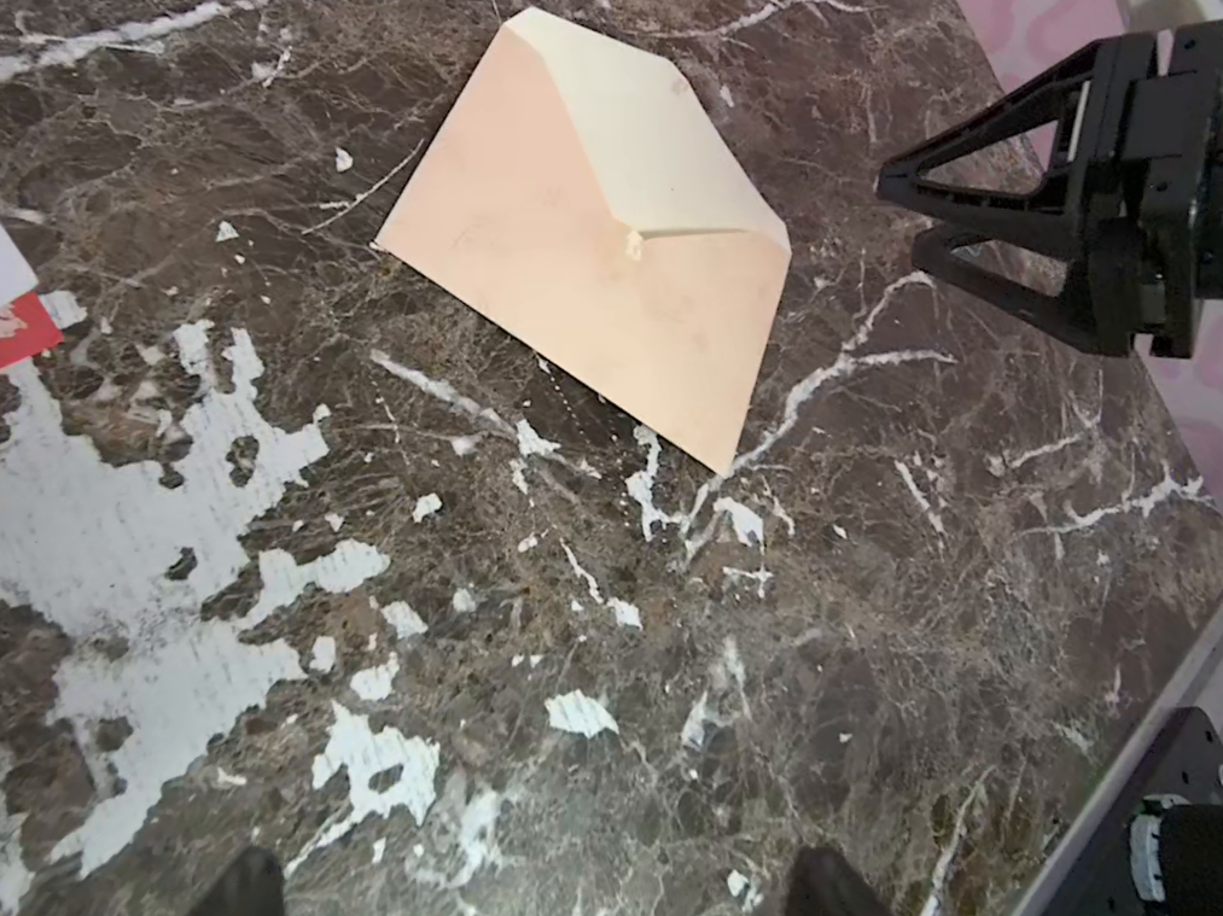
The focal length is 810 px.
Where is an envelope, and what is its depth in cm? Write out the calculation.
Position in the image: (583, 211)
Edges: (454, 107), (772, 320)
Apparent size = √((772 − 454)² + (320 − 107)²) = 383 px
Real size ≈ 15.7 cm
Depth = focal length × real size ÷ apparent size = 810 × 15.7 ÷ 383 = 33.2 cm
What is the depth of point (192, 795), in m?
0.208
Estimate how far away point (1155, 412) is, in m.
0.538
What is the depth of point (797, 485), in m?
0.351
